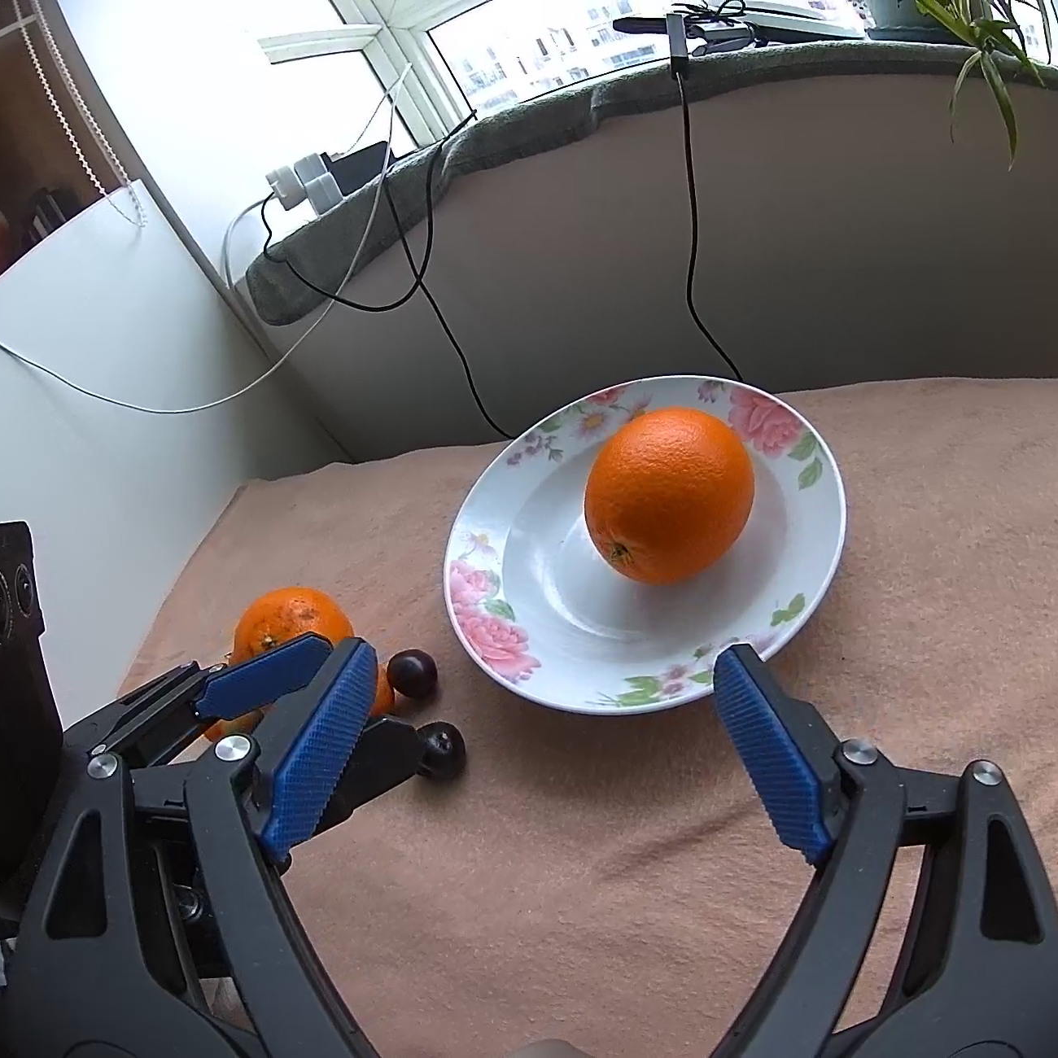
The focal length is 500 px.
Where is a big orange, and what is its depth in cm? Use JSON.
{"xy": [669, 496], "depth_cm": 16.5}
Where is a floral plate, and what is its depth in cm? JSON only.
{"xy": [824, 521], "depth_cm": 17.0}
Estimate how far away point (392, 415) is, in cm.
56.1
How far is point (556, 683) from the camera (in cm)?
17.6
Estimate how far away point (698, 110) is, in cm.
24.6
